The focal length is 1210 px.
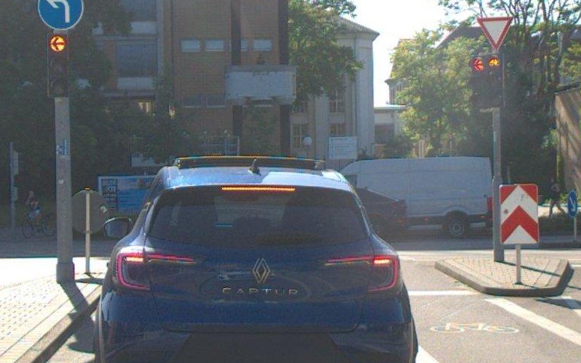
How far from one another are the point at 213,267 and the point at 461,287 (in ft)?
35.2

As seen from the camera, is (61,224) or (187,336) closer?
(187,336)

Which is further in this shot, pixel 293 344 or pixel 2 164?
pixel 2 164

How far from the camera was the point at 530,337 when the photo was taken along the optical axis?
1161 cm

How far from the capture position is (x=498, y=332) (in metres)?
11.8

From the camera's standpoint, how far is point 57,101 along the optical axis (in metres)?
54.5

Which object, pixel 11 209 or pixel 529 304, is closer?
pixel 529 304

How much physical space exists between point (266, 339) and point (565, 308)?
8437 mm

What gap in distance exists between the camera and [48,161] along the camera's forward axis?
182 feet

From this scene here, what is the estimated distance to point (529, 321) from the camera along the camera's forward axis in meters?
12.9

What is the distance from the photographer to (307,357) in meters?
6.27

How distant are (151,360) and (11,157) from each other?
1978 inches

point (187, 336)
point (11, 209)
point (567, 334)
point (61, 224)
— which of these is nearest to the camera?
point (187, 336)

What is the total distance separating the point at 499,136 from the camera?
4151cm

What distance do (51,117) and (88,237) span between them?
125 feet

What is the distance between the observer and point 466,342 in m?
11.2

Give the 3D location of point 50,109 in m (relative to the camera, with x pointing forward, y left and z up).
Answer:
(54.03, 10.83, 3.11)

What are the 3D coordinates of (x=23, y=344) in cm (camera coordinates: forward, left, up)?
(999, 223, -130)

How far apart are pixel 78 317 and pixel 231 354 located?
19.8ft

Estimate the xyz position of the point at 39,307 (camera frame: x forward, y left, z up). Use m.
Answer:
(12.78, 2.67, -1.28)

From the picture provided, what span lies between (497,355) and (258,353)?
4.69 metres

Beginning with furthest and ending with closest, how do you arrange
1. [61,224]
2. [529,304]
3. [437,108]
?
1. [437,108]
2. [61,224]
3. [529,304]

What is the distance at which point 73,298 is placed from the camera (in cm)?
1375
